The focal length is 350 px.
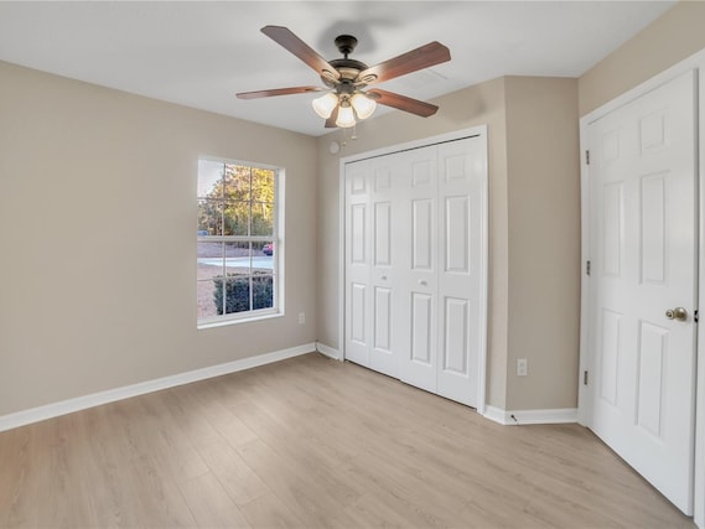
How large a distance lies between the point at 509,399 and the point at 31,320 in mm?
3458

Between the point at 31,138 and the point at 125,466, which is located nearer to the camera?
the point at 125,466

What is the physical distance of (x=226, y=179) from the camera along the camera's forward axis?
11.8 ft

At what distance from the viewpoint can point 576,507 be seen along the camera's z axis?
1685mm

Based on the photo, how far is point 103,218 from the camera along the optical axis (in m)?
2.81

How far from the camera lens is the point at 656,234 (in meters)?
1.80

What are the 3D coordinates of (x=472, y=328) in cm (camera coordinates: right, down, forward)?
(95, 51, 272)

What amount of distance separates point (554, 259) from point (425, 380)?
1463mm

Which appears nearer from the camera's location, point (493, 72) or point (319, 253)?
point (493, 72)

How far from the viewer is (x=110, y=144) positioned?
9.25 feet

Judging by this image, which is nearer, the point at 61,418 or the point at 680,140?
the point at 680,140

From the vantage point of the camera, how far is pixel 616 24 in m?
1.82

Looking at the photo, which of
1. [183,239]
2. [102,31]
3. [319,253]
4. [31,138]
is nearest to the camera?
[102,31]

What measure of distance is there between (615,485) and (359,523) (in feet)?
4.59

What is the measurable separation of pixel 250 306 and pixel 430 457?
241 cm

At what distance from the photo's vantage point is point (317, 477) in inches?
76.8

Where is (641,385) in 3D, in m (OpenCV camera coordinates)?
(1.64, 0.69, 1.92)

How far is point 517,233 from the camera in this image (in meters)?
2.46

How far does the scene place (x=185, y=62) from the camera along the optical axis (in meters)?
2.39

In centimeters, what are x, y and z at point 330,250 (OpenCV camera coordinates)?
(-25, -16, 400)

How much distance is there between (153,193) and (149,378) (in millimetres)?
1579

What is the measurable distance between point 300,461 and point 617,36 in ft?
10.1

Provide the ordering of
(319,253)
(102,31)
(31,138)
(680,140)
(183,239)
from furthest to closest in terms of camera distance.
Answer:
(319,253)
(183,239)
(31,138)
(102,31)
(680,140)
